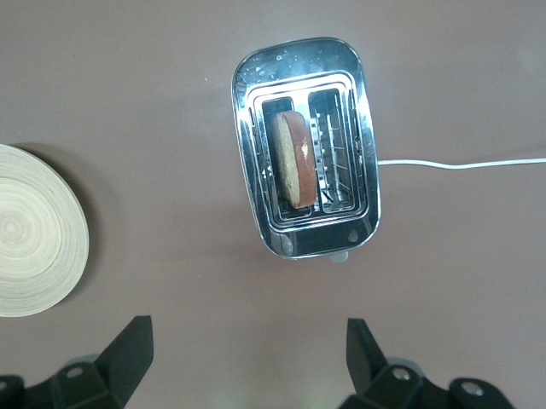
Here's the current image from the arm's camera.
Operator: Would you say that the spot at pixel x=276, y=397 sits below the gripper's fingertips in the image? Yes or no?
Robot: Yes
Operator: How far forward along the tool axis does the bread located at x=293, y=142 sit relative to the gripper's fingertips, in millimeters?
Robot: 178
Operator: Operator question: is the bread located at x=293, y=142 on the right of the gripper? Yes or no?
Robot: Yes
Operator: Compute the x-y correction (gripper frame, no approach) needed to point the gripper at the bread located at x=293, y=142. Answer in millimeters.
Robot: right 30, up 103
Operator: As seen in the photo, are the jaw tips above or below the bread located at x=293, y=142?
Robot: Below
